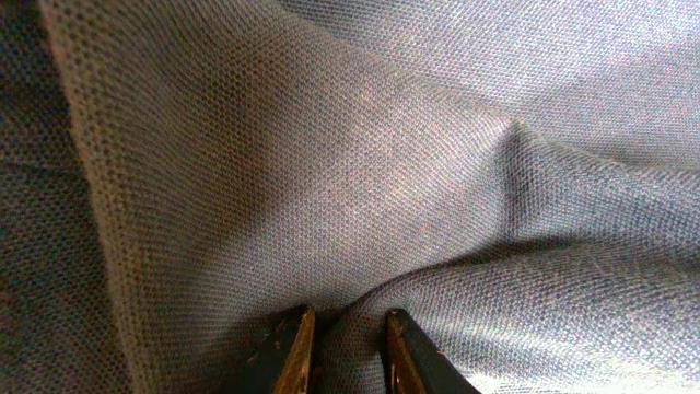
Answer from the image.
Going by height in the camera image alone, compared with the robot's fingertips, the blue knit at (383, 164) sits higher.
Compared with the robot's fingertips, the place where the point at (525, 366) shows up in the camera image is lower.
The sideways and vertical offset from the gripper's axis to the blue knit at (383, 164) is 8 mm right and 43 mm up.
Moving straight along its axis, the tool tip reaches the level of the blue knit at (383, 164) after 7 mm.
